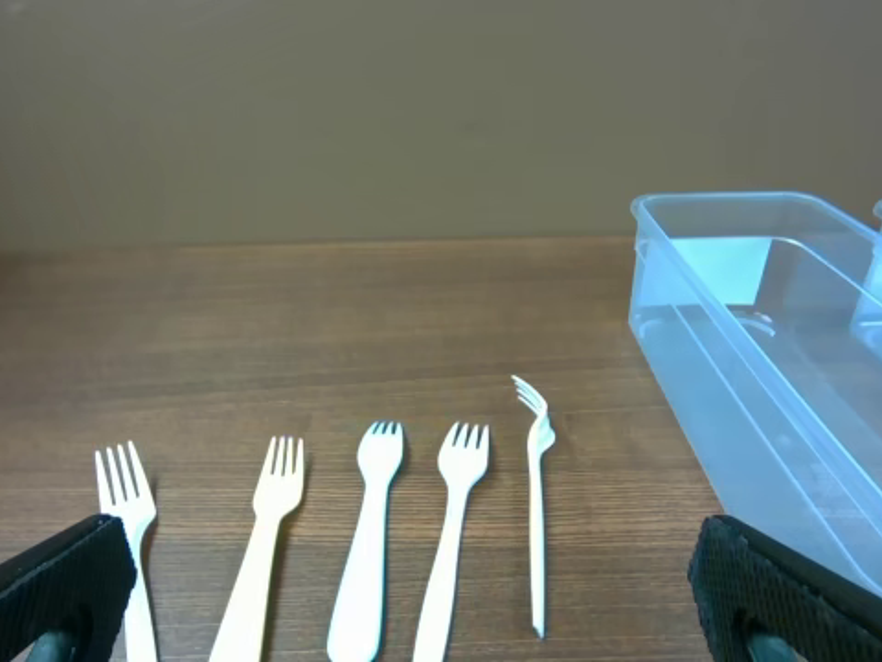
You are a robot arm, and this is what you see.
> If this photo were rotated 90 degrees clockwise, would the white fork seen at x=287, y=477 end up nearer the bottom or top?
top
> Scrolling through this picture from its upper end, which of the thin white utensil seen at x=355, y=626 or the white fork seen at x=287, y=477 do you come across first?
the white fork
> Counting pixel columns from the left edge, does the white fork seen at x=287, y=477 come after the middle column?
no
